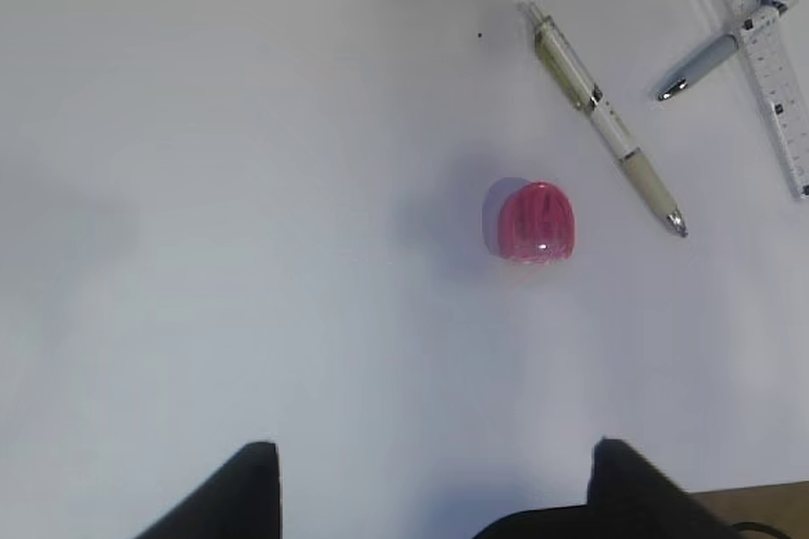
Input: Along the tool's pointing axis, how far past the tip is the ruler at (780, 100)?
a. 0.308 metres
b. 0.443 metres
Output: a.
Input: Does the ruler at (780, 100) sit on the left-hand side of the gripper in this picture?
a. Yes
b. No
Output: b.
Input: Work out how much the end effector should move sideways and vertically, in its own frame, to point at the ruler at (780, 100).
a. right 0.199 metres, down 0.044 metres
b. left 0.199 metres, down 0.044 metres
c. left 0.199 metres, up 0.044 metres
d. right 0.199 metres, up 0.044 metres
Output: d.
